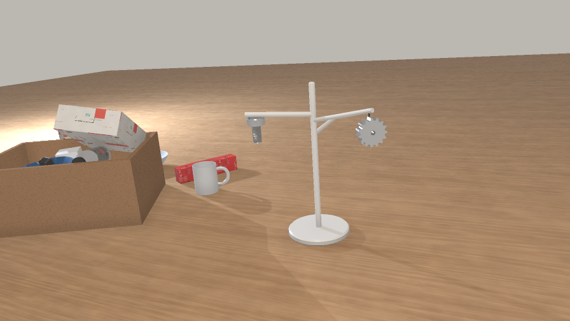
Not the pixel distance, the real one: how far is the bolt at (256, 127) from the box at (99, 128), in cm?
=> 45.1 cm
What distance is the gear at (371, 131) from the camera at, in cm?
=> 74.8 cm
Work out how far the bolt at (256, 127) is from the camera's viewpoint. Use cm.
=> 87.6 cm
What distance separates the mug at (207, 177) from the camera, in cm?
=> 121.4 cm
